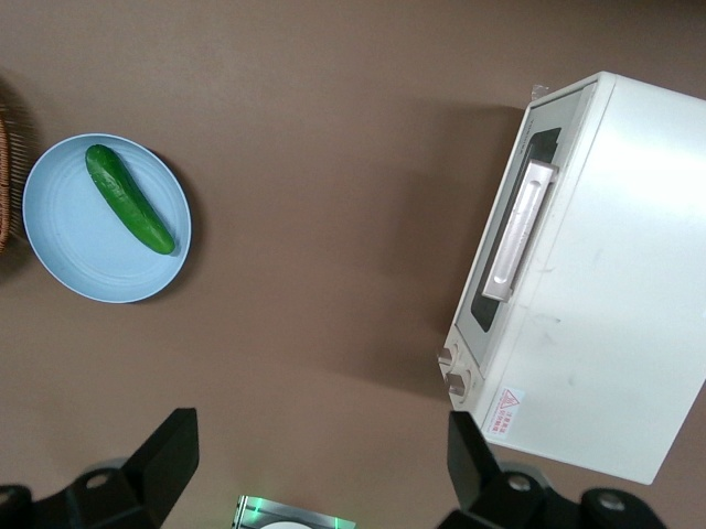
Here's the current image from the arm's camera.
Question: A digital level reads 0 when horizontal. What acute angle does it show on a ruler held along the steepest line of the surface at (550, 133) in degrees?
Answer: 87 degrees

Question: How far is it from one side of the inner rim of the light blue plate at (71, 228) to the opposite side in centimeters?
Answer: 21 centimeters

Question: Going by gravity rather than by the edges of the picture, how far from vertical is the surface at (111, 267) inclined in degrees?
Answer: 89 degrees

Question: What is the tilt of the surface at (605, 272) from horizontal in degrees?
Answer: 1 degree

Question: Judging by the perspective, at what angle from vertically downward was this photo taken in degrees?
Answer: 12 degrees

